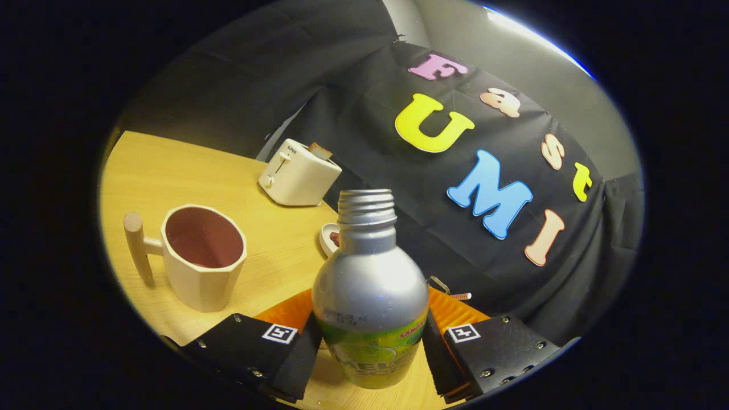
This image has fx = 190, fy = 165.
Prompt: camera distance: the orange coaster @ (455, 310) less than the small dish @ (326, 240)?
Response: Yes.

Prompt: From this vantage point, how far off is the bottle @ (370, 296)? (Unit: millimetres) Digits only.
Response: 75

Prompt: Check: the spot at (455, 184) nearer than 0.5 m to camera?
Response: No.

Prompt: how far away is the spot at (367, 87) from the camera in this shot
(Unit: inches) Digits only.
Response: 29.6

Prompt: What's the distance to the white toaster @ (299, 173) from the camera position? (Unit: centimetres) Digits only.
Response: 39.2

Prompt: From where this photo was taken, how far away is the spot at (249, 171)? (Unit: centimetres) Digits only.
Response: 45.2

